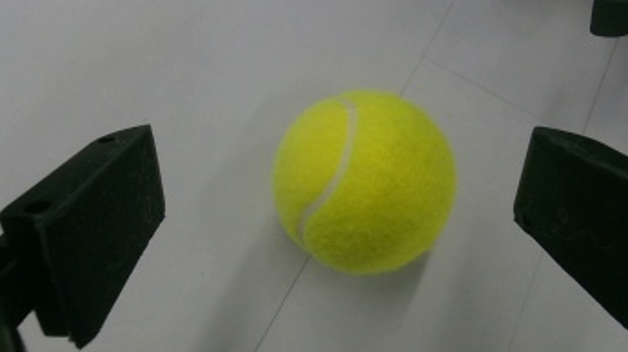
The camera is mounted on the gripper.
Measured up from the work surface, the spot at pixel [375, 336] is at 0.0 cm.
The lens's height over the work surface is 17.1 cm.
